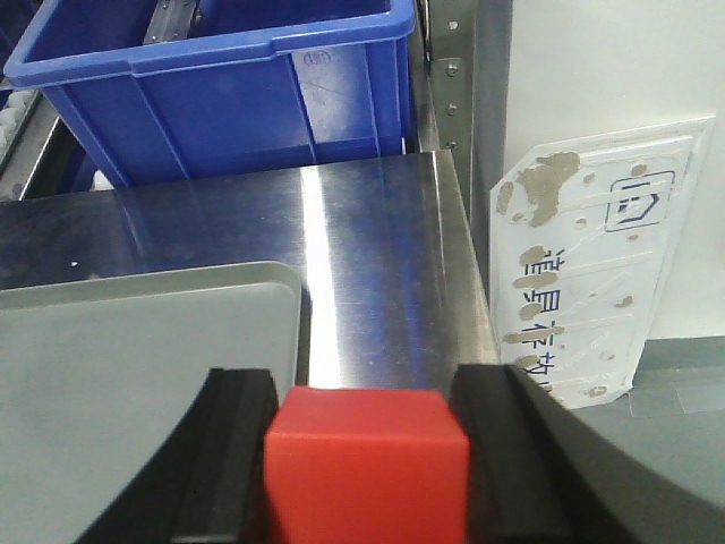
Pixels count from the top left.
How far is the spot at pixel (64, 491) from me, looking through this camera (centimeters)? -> 34.9cm
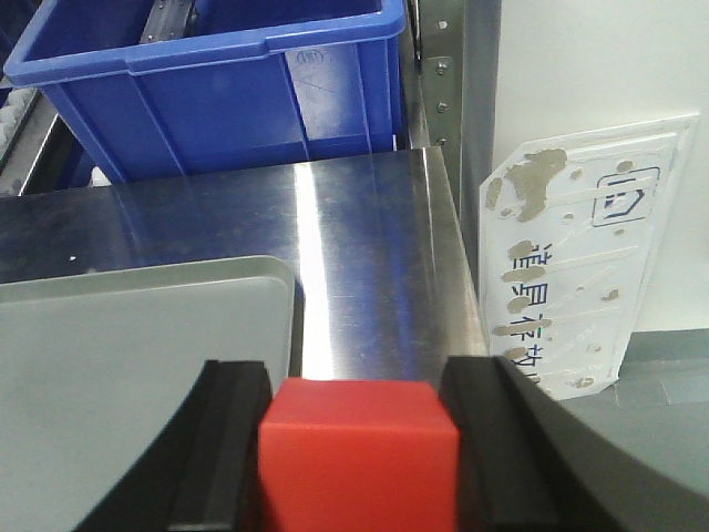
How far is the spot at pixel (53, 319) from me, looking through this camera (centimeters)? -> 45.1cm
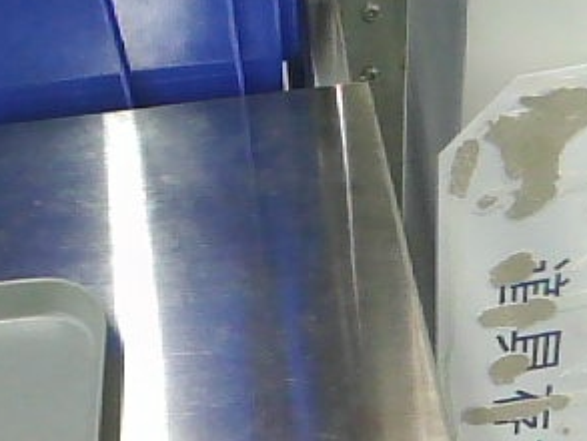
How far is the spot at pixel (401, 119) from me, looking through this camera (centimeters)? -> 73.2cm
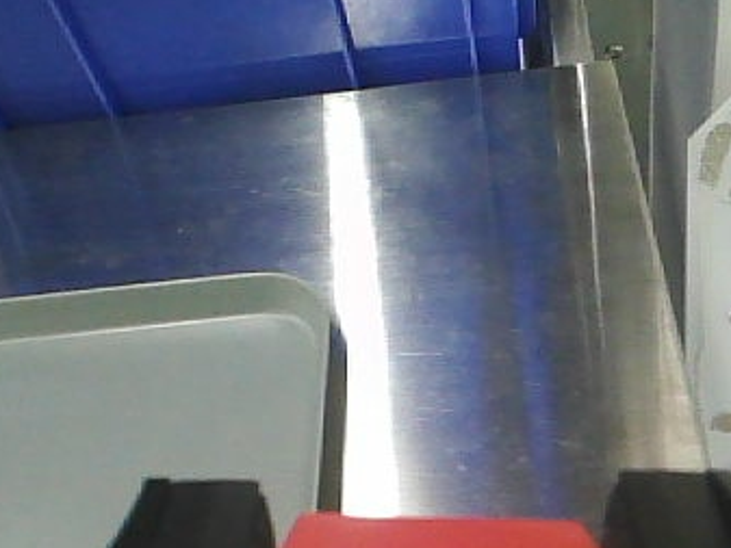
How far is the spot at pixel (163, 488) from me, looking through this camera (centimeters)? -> 11.2cm
